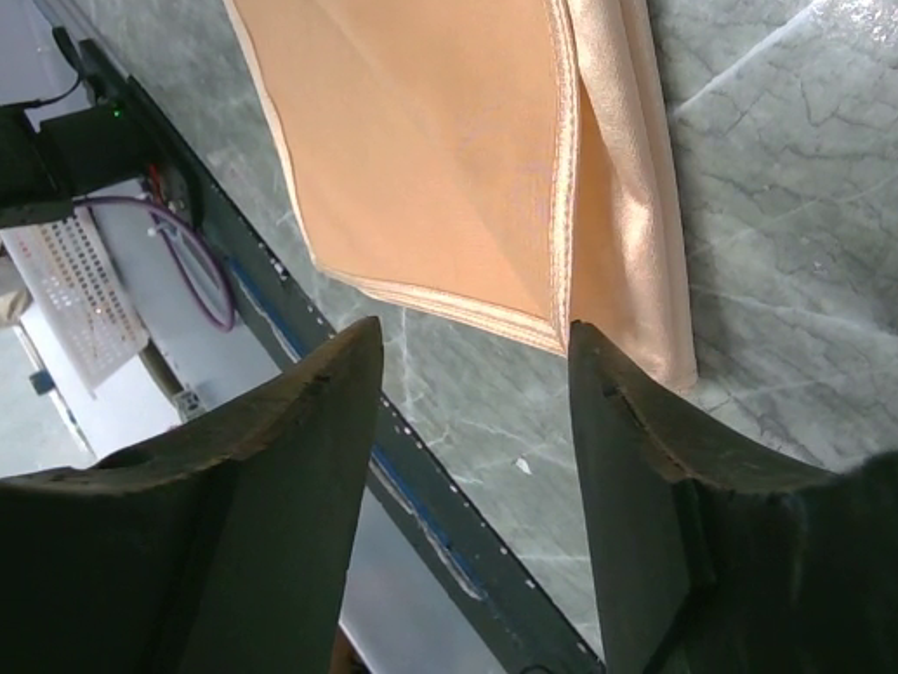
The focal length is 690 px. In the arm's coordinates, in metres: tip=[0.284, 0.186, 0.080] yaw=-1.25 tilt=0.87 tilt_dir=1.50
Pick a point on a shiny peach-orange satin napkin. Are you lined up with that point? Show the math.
Shiny peach-orange satin napkin: pixel (438, 13)
Where the gripper would land if lowered straight down: (635, 245)
Error right in the image ≈ -0.088 m
Error up in the image ≈ 0.043 m
Image right, in the arm's axes = (cos(yaw), sin(yaw)) = (cos(-1.25), sin(-1.25)) = (0.315, -0.949)
Image up, in the arm's axes = (-sin(yaw), cos(yaw)) = (0.949, 0.315)
Move = error right × image right + error up × image up = -0.088 × (0.315, -0.949) + 0.043 × (0.949, 0.315) = (0.013, 0.097) m
New position = tip + move = (0.284, 0.186) + (0.013, 0.097) = (0.297, 0.283) m
Distance to move = √(0.013² + 0.097²) = 0.098 m
Lined up (within 0.02 m)? 0.098 ≥ 0.02, so no
